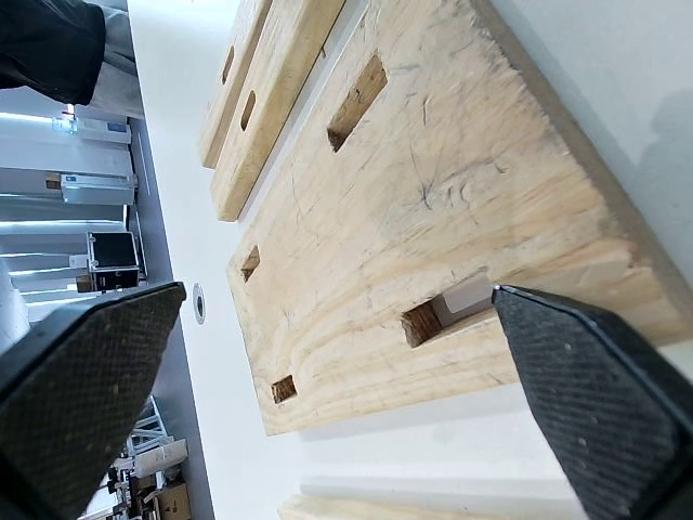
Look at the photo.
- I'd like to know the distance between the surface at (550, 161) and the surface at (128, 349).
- approx. 113 mm
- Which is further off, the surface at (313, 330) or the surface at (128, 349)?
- the surface at (313, 330)
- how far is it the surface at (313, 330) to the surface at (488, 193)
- approx. 111 mm
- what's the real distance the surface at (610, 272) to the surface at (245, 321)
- approx. 224 mm
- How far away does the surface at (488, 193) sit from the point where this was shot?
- approx. 95 mm
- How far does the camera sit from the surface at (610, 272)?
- approx. 81 mm
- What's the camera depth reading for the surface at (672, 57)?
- approx. 79 mm
